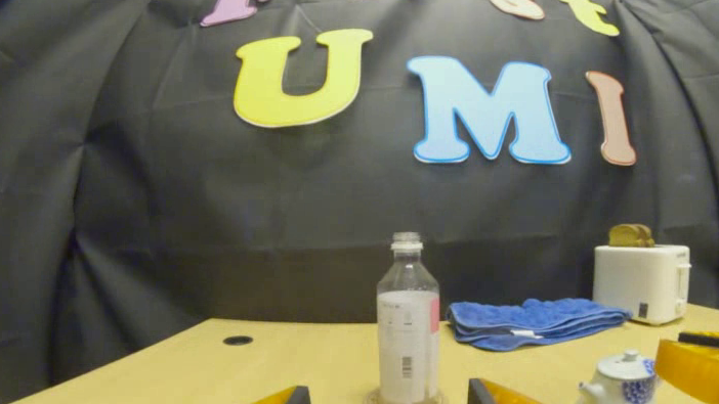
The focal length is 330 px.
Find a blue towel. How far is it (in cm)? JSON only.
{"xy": [540, 323], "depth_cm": 53.1}
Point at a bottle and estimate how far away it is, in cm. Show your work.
Position in the image: (408, 287)
Edge pixels: (378, 322), (439, 321)
Size in the image = sqrt((439 - 378)^2 + (322 - 321)^2) = 61 px
Physical size ≈ 6.0 cm
Distance = focal length * physical size / size in the image = 330 * 6.0 / 61 = 32.5 cm
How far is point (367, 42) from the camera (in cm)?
65.8
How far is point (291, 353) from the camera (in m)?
0.507
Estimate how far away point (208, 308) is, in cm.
67.5
